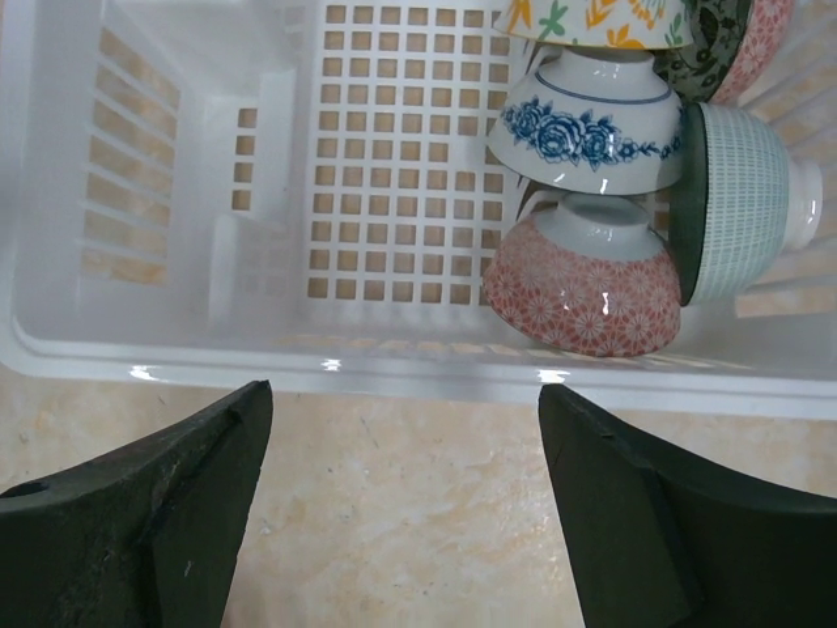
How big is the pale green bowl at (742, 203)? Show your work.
True span ≈ 8.8 cm
Edges: (737, 292), (751, 115)
Span in the image = √((751 − 737)² + (292 − 115)²) = 178 px
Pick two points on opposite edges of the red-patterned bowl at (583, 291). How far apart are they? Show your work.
True span ≈ 10.2 cm
Edges: (484, 275), (676, 275)
Span in the image = 676 − 484 = 192 px
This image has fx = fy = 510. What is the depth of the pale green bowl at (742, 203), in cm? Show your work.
Depth = focal length × true span ÷ span in the image = 510 × 8.8 ÷ 178 = 25.2 cm
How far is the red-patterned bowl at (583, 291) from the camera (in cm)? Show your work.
Depth = focal length × true span ÷ span in the image = 510 × 10.2 ÷ 192 = 27.1 cm
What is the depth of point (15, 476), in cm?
36.6
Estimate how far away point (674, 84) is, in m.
0.283
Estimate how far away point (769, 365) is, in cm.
29.9
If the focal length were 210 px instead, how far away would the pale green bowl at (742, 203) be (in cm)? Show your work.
Depth = focal length × true span ÷ span in the image = 210 × 8.8 ÷ 178 = 10.4 cm
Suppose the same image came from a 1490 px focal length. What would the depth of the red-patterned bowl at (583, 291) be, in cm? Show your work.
Depth = focal length × true span ÷ span in the image = 1490 × 10.2 ÷ 192 = 79.2 cm
